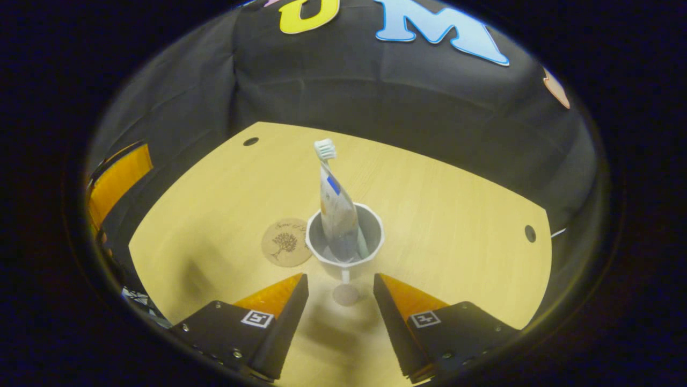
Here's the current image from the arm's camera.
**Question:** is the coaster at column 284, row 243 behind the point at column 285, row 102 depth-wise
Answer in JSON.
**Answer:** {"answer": false}

